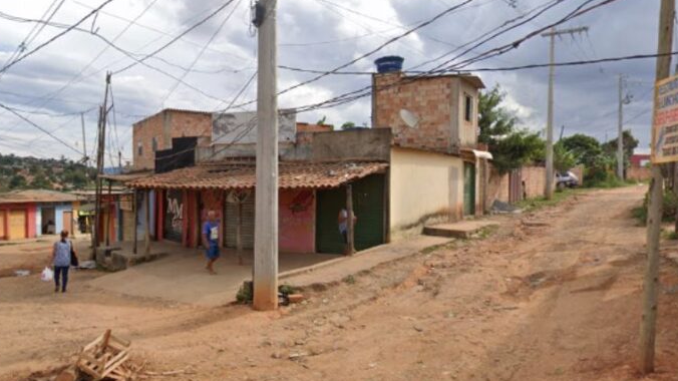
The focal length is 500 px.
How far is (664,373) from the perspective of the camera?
4.71 metres

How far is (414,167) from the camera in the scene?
16.7 metres

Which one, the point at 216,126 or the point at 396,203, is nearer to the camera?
the point at 396,203

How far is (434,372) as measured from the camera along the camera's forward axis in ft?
19.3

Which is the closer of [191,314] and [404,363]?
[404,363]

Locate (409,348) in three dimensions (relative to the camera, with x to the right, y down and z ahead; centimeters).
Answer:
(96, 214, 676)

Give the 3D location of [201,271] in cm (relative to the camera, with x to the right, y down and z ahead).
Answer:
(-375, 219, 1337)

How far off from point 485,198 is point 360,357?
782 inches

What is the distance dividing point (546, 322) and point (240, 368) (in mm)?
4421

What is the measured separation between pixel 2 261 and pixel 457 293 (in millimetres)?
21695

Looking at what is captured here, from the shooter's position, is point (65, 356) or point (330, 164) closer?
point (65, 356)

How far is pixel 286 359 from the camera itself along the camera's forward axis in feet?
22.3

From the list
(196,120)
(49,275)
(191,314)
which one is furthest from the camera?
(196,120)

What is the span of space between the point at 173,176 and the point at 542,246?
39.6 feet

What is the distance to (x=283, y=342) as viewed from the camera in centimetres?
756

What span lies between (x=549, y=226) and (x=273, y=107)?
12968 millimetres

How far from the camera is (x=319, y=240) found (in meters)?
15.3

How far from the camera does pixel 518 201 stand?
3111cm

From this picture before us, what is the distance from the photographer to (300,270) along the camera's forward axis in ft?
38.1

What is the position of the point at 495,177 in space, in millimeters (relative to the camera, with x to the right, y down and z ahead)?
(8618, -689, 27646)

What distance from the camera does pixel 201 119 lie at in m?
31.5

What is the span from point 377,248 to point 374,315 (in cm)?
558

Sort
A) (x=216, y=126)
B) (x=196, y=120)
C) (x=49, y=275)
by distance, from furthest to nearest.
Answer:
(x=196, y=120), (x=216, y=126), (x=49, y=275)
